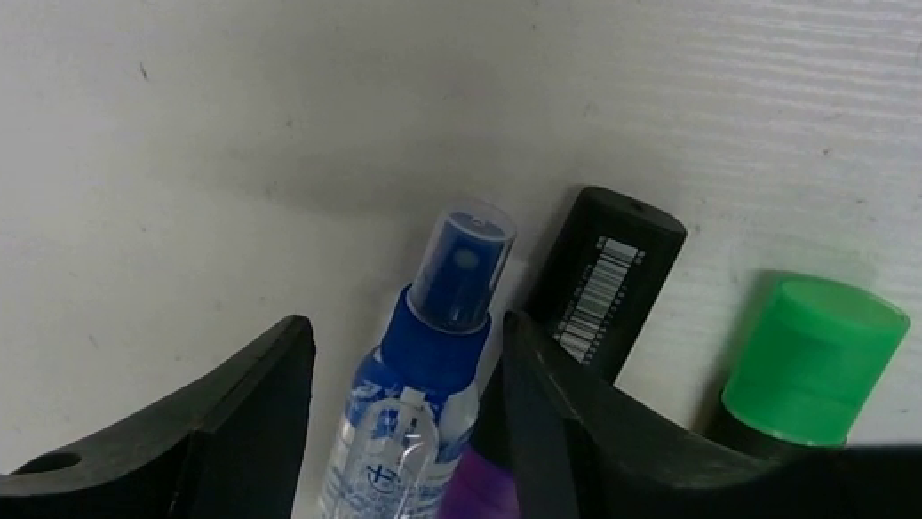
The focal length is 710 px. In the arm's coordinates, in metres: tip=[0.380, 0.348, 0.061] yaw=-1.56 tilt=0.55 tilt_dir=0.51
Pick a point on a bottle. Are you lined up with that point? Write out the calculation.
Bottle: at (393, 445)
Spot straight below the gripper: (415, 314)
Error right in the picture ≈ -0.004 m
Error up in the picture ≈ -0.033 m
Picture right, in the arm's axes = (cos(yaw), sin(yaw)) = (cos(-1.56), sin(-1.56)) = (0.011, -1.000)
Picture up, in the arm's axes = (-sin(yaw), cos(yaw)) = (1.000, 0.011)
Move = error right × picture right + error up × picture up = -0.004 × (0.011, -1.000) + (-0.033) × (1.000, 0.011) = (-0.033, 0.004) m
Goal = tip + move = (0.380, 0.348) + (-0.033, 0.004) = (0.347, 0.352) m
Length of the move = √((-0.033)² + 0.004²) = 0.033 m
Lined up (within 0.02 m)? 0.033 ≥ 0.02, so no
